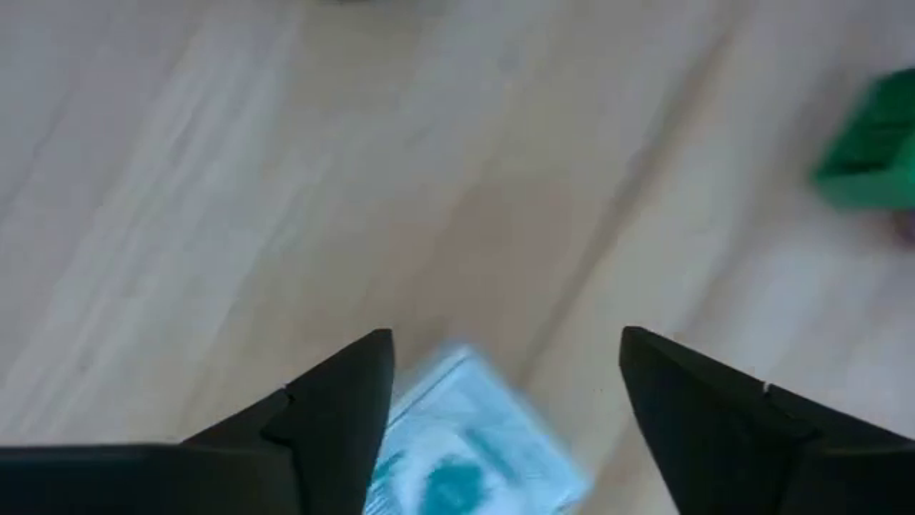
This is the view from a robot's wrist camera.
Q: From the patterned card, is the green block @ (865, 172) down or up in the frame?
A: Up
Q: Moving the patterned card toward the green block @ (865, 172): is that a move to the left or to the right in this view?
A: Right
